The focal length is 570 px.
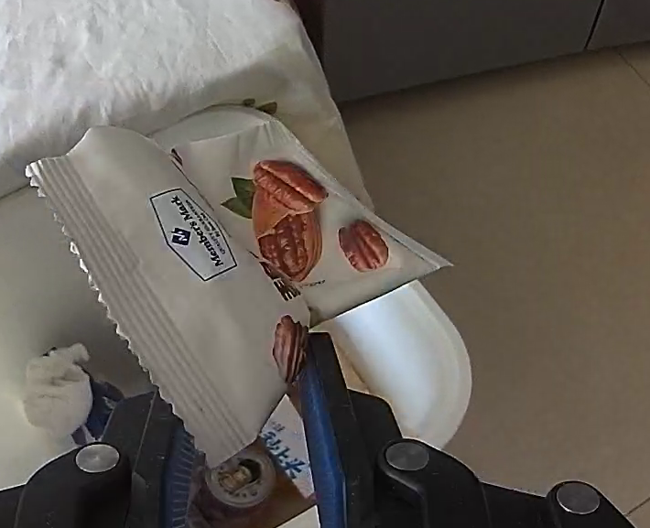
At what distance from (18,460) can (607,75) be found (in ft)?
2.824

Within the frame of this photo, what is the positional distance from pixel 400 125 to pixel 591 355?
1.137 ft

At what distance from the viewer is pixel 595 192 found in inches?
24.91

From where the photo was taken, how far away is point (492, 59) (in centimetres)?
64.6

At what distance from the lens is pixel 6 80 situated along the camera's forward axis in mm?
254

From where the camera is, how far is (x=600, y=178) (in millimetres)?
643

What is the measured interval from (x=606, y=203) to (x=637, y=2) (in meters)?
0.314

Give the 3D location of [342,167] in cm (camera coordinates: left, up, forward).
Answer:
(-1.2, 6.1, 35.4)

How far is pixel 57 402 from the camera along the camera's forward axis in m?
0.316

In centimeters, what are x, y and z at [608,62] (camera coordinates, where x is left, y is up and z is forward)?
(-45.3, 29.8, 76.4)

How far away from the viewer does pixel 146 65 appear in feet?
0.852

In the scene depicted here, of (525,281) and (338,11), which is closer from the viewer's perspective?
(338,11)

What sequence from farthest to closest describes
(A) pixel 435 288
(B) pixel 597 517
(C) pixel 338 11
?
(A) pixel 435 288 > (C) pixel 338 11 > (B) pixel 597 517

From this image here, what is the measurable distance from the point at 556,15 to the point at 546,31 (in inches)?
1.03

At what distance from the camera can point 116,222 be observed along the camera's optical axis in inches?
4.28

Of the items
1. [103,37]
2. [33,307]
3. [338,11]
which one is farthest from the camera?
[338,11]

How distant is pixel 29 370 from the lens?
323mm

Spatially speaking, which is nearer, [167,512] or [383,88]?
[167,512]

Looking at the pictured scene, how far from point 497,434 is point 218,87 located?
393 millimetres

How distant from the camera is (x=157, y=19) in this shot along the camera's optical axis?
0.283m

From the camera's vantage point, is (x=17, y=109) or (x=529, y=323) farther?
(x=529, y=323)

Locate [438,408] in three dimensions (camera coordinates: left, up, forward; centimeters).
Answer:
(-5.0, -6.2, 23.4)

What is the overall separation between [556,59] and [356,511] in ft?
2.723
